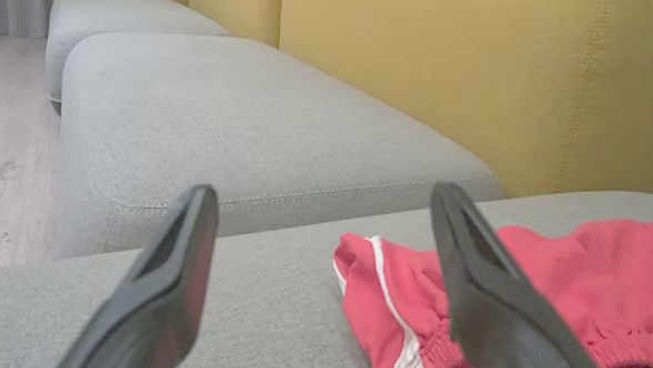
Estimate depth: the yellow backrest at <499, 45>. Report lengths in millimetres.
Answer:
roughly 812 mm
Measure how far the yellow backrest at <499, 45> and the point at <633, 195> are from each other. Report lengths in millimetres.
Answer:
roughly 295 mm
i need the depth for the point at <633, 195>
Report lengths in millimetres.
Answer:
roughly 651 mm
Which is closer: the point at <586, 78>, the point at <217, 318>?
Answer:
the point at <217, 318>
Distance between the point at <586, 78> and the point at <217, 318> please
Report lengths in millimetres.
Answer:
roughly 604 mm
For this image, determine the depth of the point at <62, 270>. Report lengths in millimetres.
Answer:
roughly 367 mm
In this picture, how far from the camera is the point at <117, 48> (millimetres)?
Answer:
roughly 1175 mm
Quick one: the point at <496, 170> nearer the lens than the point at <601, 40>?
Answer:
nope
